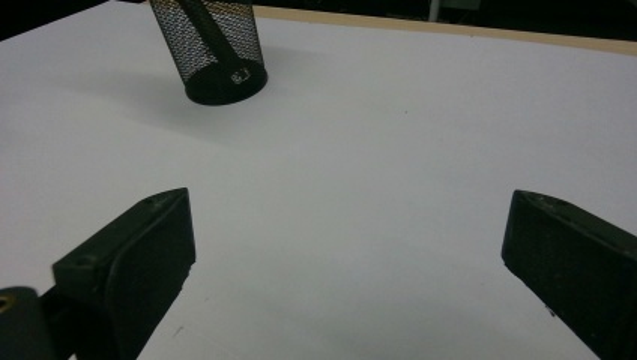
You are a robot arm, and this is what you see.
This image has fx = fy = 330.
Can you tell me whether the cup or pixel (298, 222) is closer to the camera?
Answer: Pixel (298, 222).
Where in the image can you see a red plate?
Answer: Red plate not visible.
